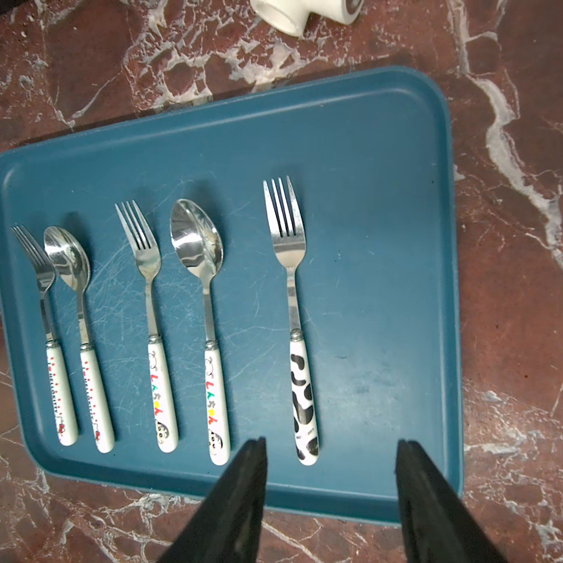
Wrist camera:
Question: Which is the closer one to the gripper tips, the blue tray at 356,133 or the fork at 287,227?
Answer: Between the blue tray and the fork at 287,227, the closer to the fingers is the fork.

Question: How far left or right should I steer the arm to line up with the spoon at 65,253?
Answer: With respect to the gripper tips, the lateral displacement of the spoon at 65,253 is 20.5cm to the left.

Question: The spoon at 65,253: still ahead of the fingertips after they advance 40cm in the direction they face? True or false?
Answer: false

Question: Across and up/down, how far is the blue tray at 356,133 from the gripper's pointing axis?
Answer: The in-plane displacement from the gripper axis to the blue tray at 356,133 amounts to 1.5cm to the right and 7.4cm up.

